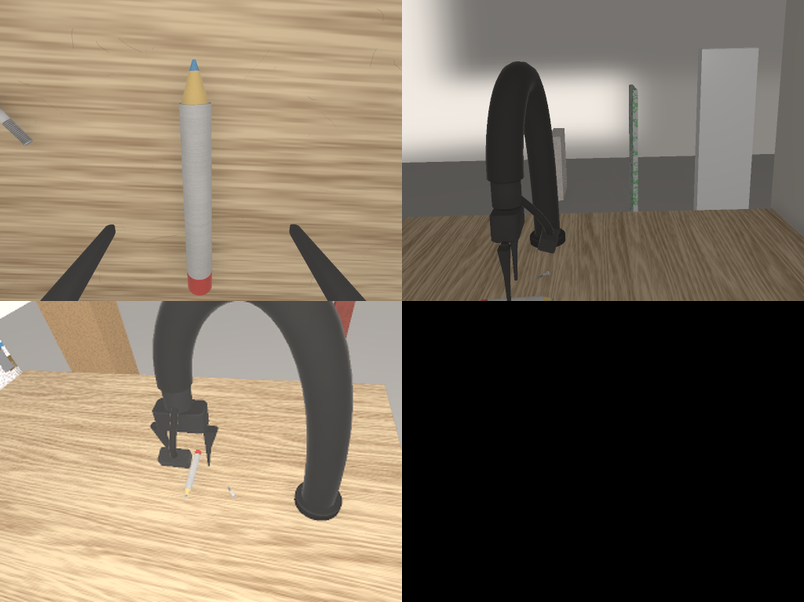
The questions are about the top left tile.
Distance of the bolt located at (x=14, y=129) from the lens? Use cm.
11.3 cm

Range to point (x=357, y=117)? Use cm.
12.2 cm

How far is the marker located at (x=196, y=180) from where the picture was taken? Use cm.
11.4 cm

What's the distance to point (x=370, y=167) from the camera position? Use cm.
13.2 cm

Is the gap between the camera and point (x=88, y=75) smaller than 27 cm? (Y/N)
Y

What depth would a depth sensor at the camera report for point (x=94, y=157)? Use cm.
12.6 cm

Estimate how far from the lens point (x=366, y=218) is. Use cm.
14.3 cm

